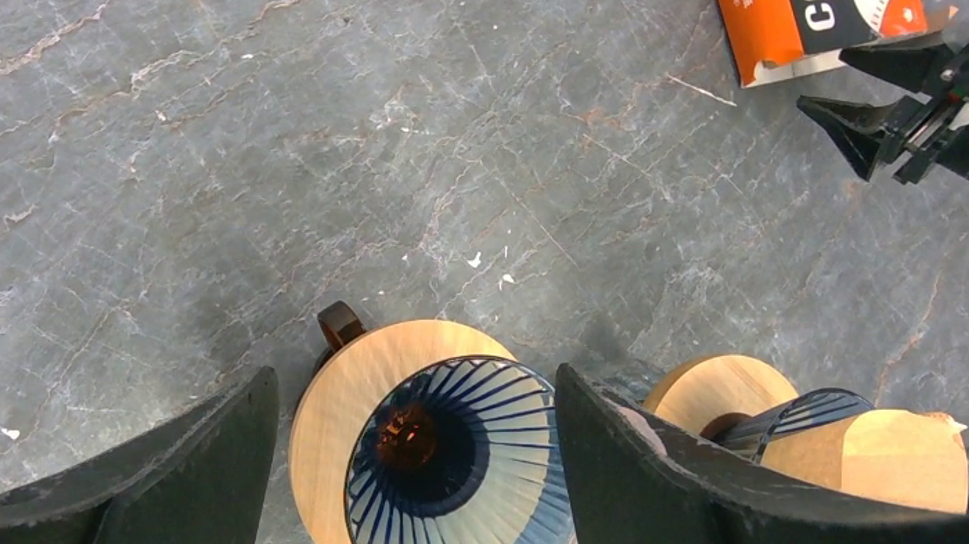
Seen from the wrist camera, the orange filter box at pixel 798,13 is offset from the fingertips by 26.0 centimeters to the right.
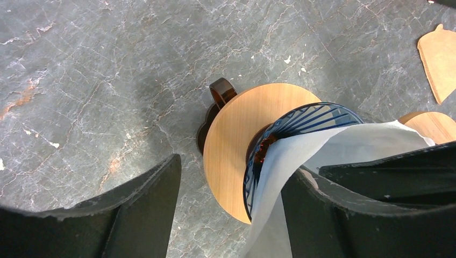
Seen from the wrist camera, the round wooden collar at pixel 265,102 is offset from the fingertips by 2.9 centimeters to the right.
